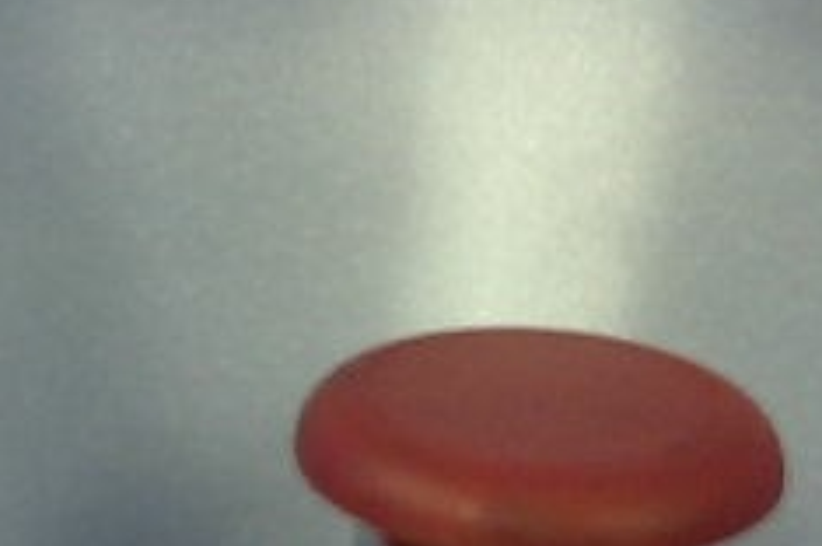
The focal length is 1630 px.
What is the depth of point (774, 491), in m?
0.14
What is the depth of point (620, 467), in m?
0.13
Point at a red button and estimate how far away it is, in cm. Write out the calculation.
Location: (536, 463)
Endpoints: (302, 467), (781, 467)
Apparent size = 781 - 302 = 479 px
Actual size ≈ 4.0 cm
Distance = focal length · actual size / apparent size = 1630 · 4.0 / 479 = 13.6 cm
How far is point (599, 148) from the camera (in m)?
0.17
